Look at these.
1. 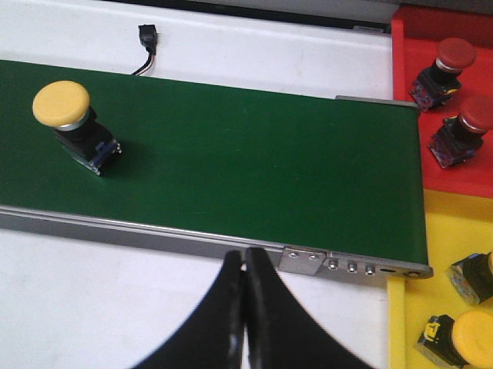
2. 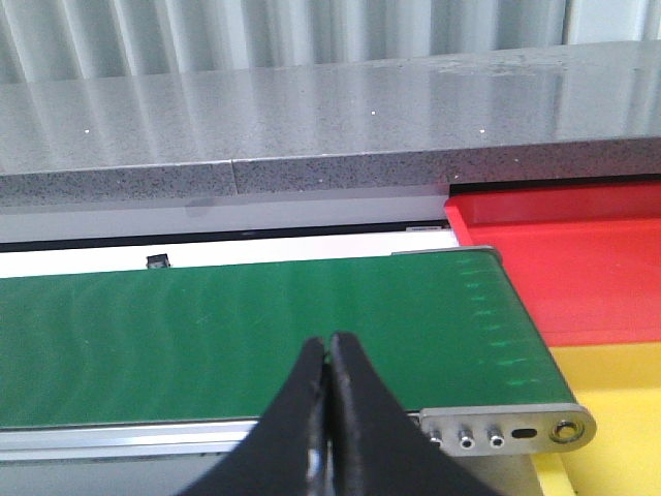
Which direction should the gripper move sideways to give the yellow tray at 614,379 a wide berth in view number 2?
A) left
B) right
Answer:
A
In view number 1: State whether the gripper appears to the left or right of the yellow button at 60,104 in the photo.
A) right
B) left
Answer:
A
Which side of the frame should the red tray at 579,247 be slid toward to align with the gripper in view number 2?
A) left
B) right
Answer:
A
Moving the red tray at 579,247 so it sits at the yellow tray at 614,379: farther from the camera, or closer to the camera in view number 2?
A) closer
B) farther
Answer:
A
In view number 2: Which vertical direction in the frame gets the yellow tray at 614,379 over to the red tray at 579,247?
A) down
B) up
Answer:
B
